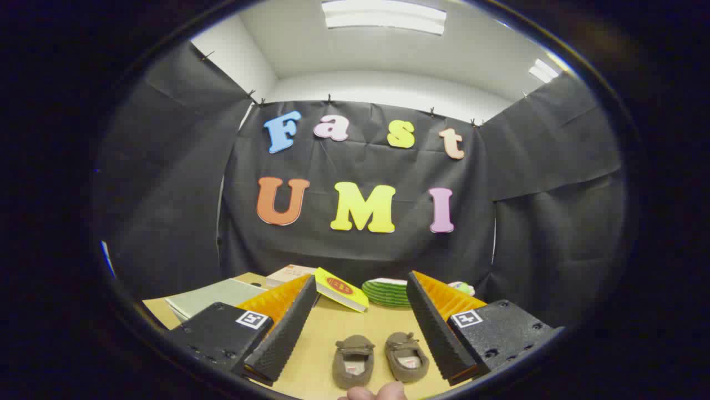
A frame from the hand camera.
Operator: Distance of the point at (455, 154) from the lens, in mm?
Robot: Approximately 1073mm
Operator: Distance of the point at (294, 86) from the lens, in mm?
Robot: Approximately 1297mm
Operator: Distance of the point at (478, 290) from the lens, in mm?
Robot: Approximately 899mm
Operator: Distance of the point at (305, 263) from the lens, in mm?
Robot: Approximately 936mm
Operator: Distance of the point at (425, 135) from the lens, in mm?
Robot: Approximately 1115mm
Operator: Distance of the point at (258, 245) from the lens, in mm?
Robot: Approximately 943mm
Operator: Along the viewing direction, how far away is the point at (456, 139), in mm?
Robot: Approximately 1095mm
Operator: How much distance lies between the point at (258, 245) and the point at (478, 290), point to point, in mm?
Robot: Approximately 1442mm
